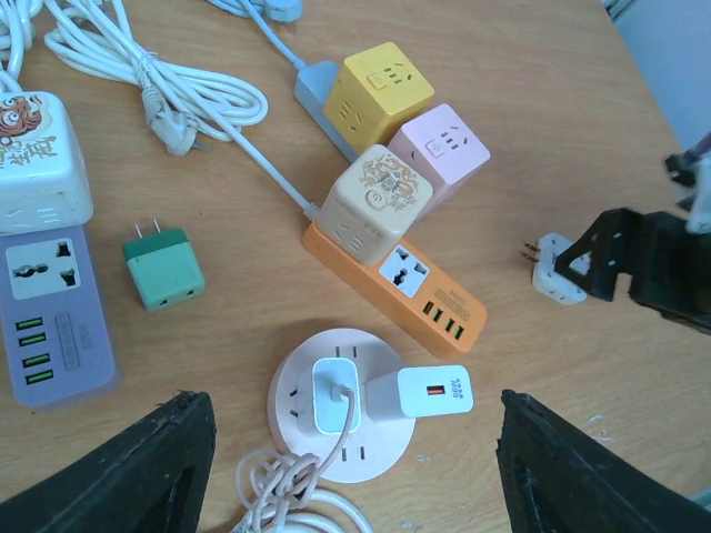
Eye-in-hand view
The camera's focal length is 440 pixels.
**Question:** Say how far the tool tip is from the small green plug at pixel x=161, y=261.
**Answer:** I estimate 9.1 inches.

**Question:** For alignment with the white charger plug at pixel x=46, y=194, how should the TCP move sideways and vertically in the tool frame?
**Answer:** Go 6.5 inches to the left and 0.2 inches up.

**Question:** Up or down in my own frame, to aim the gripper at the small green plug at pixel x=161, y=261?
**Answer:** In the gripper frame, pointing straight at the small green plug at pixel x=161, y=261 requires the gripper to move down.

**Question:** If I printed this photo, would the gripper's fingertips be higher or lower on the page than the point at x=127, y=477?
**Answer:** In the photo, the gripper's fingertips appear higher than the point at x=127, y=477.

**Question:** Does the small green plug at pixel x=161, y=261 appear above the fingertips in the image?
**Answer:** Yes.

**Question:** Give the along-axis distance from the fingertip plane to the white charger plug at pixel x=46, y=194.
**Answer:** 5.9 inches ahead.

